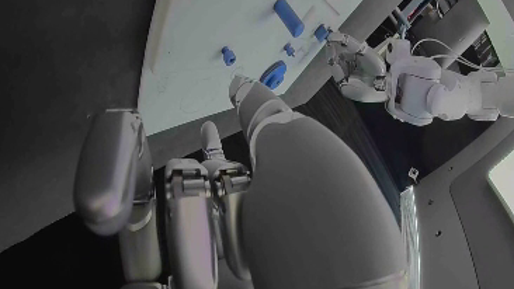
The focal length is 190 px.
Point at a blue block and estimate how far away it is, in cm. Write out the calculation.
Location: (282, 7)
Endpoints: (277, 1), (301, 34)
Size in the image = √((301 − 277)² + (34 − 1)²) = 41 px
Physical size ≈ 4.0 cm
Distance = focal length × physical size / size in the image = 190 × 4.0 / 41 = 18.5 cm
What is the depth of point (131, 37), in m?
0.12
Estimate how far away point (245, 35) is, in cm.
19.5
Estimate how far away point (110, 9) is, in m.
0.09
